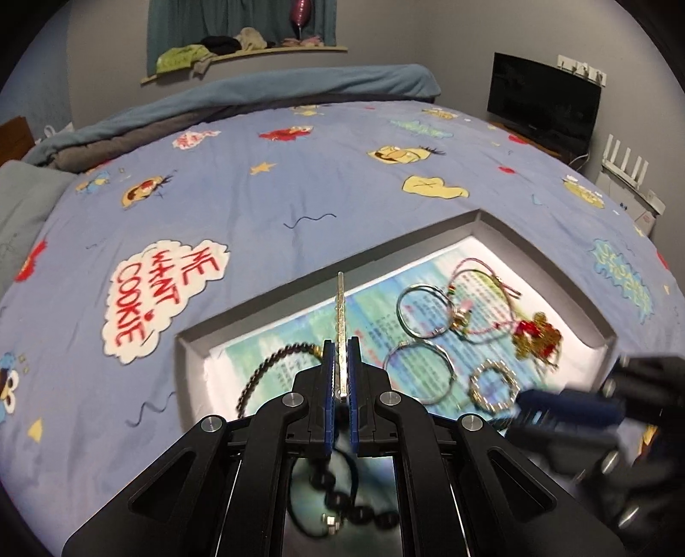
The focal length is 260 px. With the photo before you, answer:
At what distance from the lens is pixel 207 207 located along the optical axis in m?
0.313

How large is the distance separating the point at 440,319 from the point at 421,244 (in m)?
0.069

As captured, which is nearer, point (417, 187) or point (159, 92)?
point (417, 187)

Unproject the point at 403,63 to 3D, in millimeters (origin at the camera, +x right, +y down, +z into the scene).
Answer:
(552, -2004, 1737)

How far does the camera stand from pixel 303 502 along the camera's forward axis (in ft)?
0.355

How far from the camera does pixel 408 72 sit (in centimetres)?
85.0

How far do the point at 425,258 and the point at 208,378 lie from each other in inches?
8.07

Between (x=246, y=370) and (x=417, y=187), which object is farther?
(x=417, y=187)

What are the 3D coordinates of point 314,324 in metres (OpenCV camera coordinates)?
(-0.020, 0.030, 0.190)

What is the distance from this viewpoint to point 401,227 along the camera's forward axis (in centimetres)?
27.0

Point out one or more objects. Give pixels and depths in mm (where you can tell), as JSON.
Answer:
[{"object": "black bead bracelet", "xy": [342, 510]}, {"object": "grey jewelry tray", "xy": [492, 220], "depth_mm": 228}, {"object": "blue cartoon-print bedspread", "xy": [256, 205], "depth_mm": 309}, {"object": "black TV", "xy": [544, 107]}, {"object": "white router", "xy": [620, 172]}, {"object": "thin pale beaded strip", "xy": [341, 309]}]

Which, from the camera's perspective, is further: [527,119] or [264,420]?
[527,119]

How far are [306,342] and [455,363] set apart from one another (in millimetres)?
106

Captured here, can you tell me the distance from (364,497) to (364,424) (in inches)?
3.46

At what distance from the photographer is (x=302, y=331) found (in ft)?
0.611

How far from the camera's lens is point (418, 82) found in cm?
87.0

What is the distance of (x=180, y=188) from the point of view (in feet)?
1.183

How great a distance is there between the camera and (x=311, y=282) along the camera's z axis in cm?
18.6
